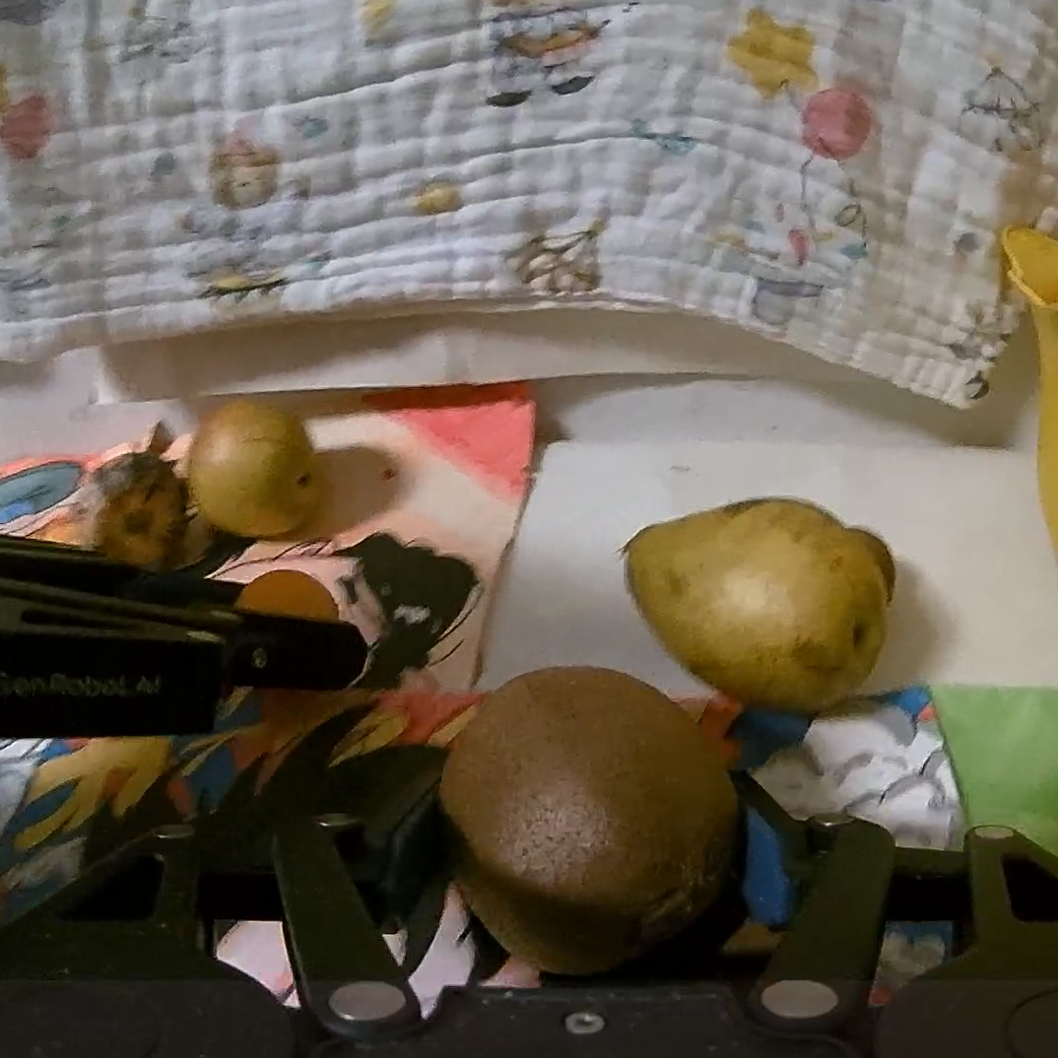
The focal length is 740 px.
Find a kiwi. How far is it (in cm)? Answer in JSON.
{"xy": [586, 819], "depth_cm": 10.6}
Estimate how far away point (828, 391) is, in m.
0.282
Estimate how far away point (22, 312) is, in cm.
21.9
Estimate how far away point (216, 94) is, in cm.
19.7
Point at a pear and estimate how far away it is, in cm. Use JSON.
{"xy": [762, 597], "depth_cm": 16.0}
